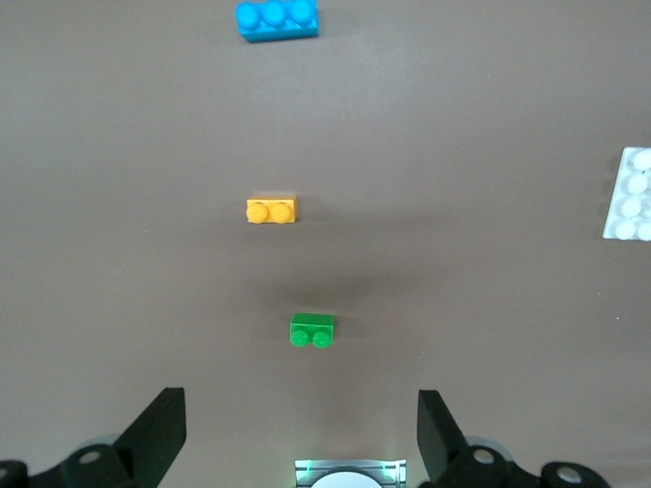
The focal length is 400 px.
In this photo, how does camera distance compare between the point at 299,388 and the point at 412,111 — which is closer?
the point at 412,111

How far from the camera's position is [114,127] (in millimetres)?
539

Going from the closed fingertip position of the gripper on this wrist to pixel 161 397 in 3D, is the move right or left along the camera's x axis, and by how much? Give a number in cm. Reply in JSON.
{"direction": "left", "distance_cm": 8.5}

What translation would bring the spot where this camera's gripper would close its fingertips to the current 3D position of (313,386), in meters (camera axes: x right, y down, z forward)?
(-0.014, 0.165, 0.482)

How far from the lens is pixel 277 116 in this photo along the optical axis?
1.742 feet

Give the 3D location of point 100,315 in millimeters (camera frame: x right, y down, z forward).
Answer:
(-362, 107, 620)

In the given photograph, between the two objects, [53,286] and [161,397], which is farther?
[53,286]

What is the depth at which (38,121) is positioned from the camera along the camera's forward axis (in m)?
0.539

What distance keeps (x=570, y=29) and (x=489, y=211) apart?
0.805ft

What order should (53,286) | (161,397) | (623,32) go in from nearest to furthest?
(161,397), (623,32), (53,286)

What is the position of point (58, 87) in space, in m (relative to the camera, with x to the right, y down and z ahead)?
(-0.364, -0.216, 0.526)

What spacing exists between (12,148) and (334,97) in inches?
17.99

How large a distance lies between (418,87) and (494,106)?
4.13 inches

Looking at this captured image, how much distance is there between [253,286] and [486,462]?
522mm

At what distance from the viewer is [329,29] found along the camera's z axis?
499mm

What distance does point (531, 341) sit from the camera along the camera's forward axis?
0.614 meters

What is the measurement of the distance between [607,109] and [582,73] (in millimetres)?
60

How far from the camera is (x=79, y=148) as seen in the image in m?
0.548

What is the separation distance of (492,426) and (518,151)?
0.451 m

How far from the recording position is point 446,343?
619 millimetres

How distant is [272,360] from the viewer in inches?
24.98

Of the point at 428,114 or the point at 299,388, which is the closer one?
the point at 428,114

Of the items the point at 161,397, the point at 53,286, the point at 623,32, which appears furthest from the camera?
the point at 53,286

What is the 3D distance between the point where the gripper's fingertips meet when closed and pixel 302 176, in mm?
422

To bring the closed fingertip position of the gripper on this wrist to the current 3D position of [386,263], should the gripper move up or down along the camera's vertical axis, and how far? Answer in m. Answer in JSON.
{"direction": "up", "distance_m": 0.039}

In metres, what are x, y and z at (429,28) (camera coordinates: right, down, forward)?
(0.128, -0.279, 0.496)

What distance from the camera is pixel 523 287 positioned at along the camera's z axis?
0.590 m
